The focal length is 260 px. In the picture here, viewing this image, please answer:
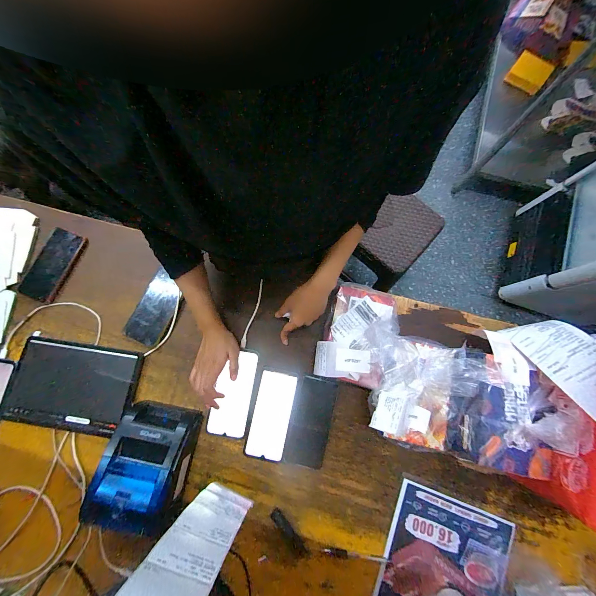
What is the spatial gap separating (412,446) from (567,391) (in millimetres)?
243

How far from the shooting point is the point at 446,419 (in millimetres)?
467

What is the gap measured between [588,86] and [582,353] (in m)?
1.803

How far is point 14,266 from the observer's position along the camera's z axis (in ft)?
1.859

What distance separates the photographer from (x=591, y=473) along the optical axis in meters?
0.352

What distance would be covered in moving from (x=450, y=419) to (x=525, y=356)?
0.535 ft

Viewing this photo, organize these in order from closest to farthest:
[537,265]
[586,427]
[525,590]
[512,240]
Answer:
1. [586,427]
2. [525,590]
3. [537,265]
4. [512,240]

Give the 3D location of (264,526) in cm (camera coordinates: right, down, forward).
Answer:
(-6.2, 42.1, 47.8)

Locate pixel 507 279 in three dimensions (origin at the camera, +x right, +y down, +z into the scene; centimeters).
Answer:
(106.2, -9.3, 131.3)

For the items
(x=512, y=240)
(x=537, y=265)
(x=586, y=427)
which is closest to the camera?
(x=586, y=427)

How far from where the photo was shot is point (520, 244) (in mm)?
1307

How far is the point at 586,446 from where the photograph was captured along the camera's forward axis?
0.361 meters

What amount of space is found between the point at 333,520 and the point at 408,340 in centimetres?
36.5

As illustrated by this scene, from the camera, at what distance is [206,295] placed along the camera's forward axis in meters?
0.488

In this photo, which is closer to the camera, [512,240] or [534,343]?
[534,343]

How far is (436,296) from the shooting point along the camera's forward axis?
1395mm

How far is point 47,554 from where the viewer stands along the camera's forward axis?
45.6cm

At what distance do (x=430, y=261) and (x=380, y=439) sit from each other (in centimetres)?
119.4

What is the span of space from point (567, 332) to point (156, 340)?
737 mm

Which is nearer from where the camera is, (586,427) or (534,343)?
(586,427)

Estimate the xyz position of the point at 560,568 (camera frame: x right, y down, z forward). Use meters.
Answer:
(0.459, 0.473, 0.453)

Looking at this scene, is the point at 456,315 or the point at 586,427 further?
the point at 456,315

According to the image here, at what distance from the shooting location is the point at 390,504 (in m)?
0.484
